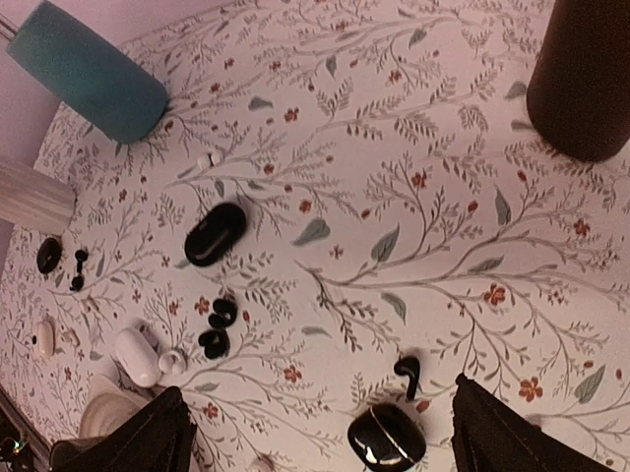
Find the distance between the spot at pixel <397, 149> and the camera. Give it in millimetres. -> Somewhere near 269 mm.
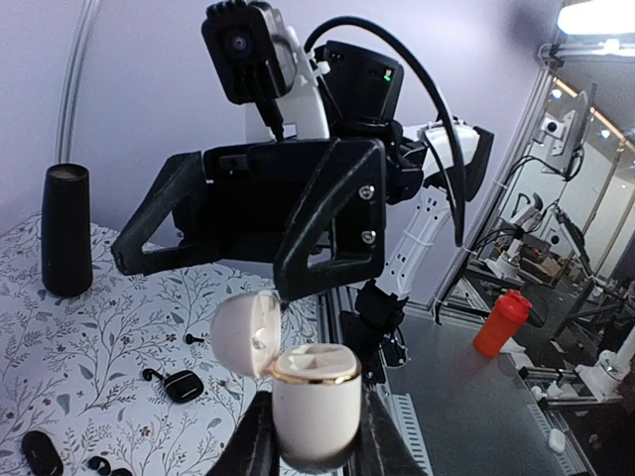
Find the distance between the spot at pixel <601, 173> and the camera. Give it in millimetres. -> Somewhere near 2717 mm.
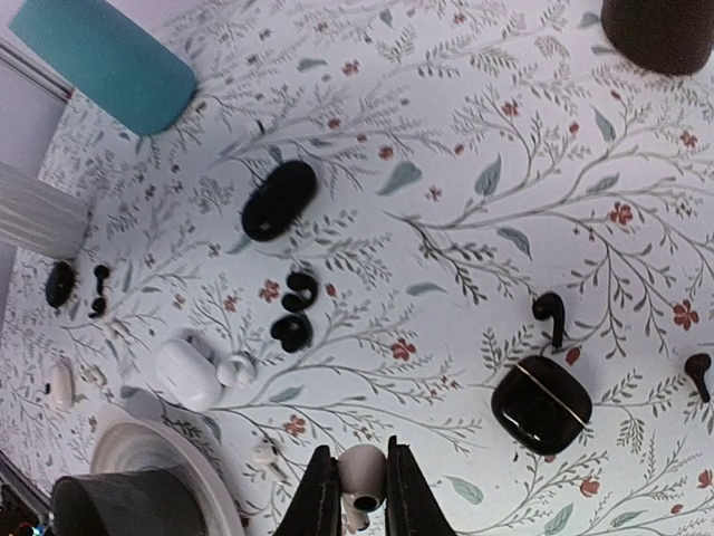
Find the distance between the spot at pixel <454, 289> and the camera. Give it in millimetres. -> Somewhere near 224 mm.
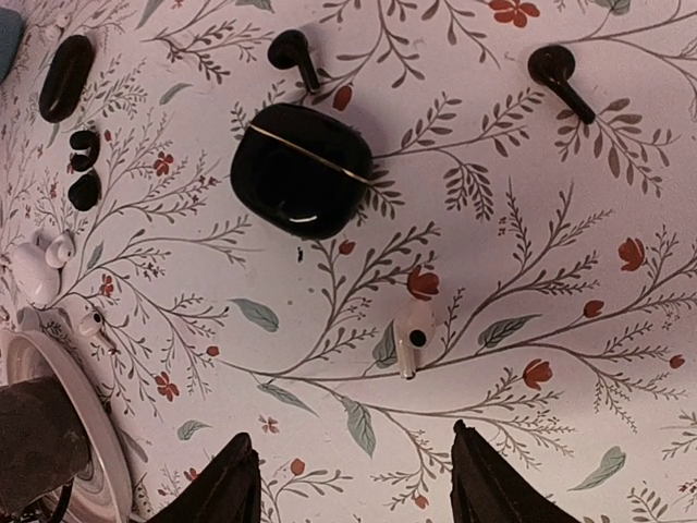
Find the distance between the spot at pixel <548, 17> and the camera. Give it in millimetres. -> Somewhere near 110 mm.
